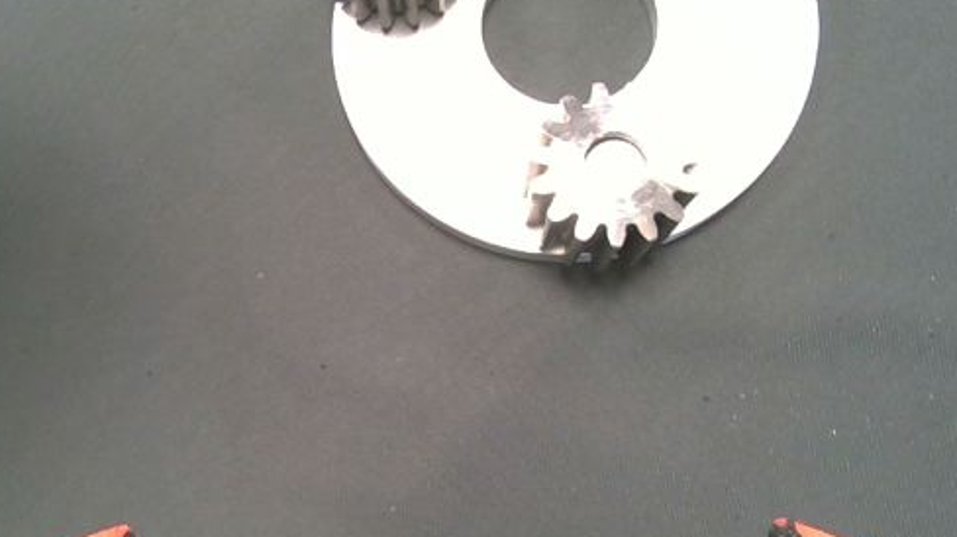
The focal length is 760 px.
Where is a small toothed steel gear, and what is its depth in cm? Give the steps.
Position in the image: (591, 224)
Edge pixels: (542, 139), (657, 242)
Size in pixels = √((657 − 542)² + (242 − 139)²) = 154 px
Real size ≈ 4.0 cm
Distance = focal length × real size / size in pixels = 760 × 4.0 / 154 = 19.7 cm
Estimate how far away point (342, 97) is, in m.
0.220
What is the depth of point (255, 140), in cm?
22.8
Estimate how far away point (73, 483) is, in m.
0.219
